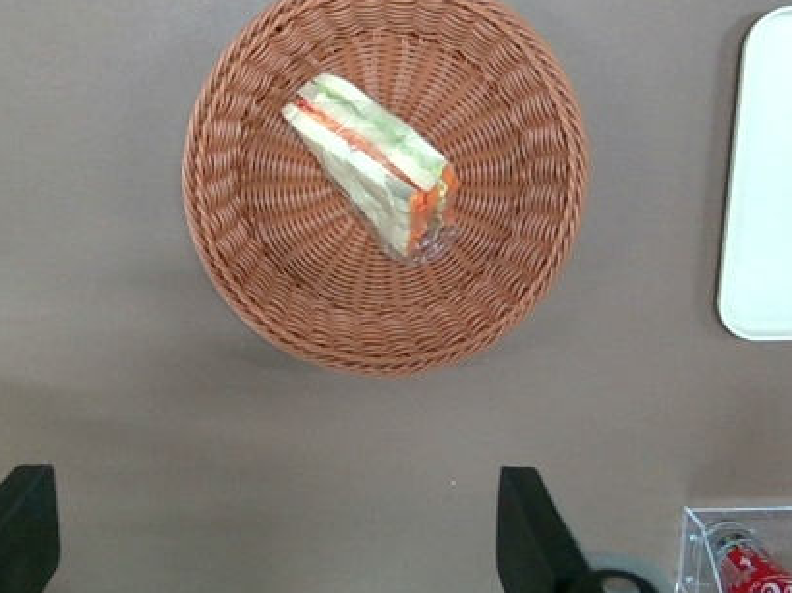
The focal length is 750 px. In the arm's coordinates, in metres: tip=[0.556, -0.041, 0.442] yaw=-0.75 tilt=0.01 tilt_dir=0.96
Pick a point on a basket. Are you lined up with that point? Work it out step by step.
Basket: at (254, 273)
Where the gripper would land: (321, 220)
Error right in the image ≈ -0.052 m
Error up in the image ≈ -0.037 m
Image right, in the arm's axes = (cos(yaw), sin(yaw)) = (cos(-0.75), sin(-0.75)) = (0.732, -0.682)
Image up, in the arm's axes = (-sin(yaw), cos(yaw)) = (0.682, 0.732)
Move = error right × image right + error up × image up = -0.052 × (0.732, -0.682) + (-0.037) × (0.682, 0.732) = (-0.063, 0.008) m
Goal = tip + move = (0.556, -0.041) + (-0.063, 0.008) = (0.493, -0.033) m
Distance to move = √((-0.063)² + 0.008²) = 0.064 m
Lined up (within 0.02 m)? 0.064 ≥ 0.02, so no
